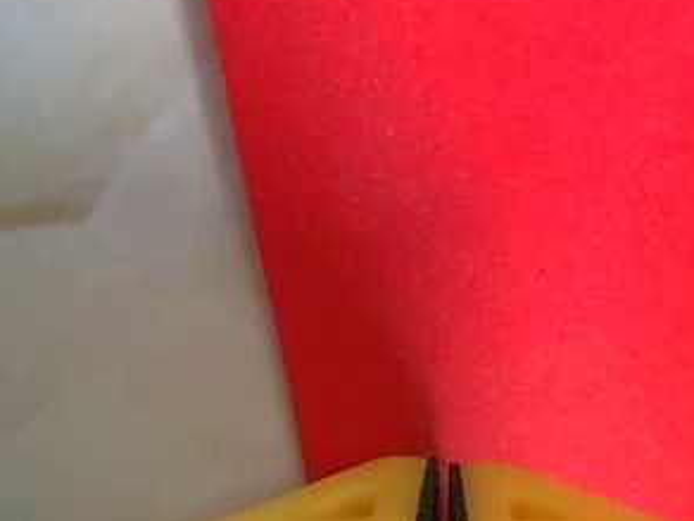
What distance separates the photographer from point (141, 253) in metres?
0.079

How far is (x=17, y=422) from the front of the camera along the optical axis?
0.079 m

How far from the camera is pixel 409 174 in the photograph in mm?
87

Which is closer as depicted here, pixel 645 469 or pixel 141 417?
pixel 141 417

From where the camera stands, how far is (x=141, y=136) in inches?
3.03

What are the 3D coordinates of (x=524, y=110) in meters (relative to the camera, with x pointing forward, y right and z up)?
(0.090, 0.017, 0.015)

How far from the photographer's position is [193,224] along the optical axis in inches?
3.17

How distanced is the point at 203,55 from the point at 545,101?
1.36 inches

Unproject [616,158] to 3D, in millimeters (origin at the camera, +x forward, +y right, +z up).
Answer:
(97, 29, 11)

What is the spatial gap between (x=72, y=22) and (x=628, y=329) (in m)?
0.066

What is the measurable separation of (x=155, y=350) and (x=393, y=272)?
23 mm

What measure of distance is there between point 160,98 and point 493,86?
1.24 inches

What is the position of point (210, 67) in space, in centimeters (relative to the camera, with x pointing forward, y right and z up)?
(7.8, -1.1, 1.6)

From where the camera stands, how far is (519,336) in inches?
3.82

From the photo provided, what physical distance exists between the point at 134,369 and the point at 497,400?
0.123ft

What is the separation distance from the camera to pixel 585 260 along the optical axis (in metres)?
0.098

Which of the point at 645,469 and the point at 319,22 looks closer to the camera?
the point at 319,22

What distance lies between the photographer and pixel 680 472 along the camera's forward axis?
112mm

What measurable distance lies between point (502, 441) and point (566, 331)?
0.044 feet

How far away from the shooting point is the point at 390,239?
88mm
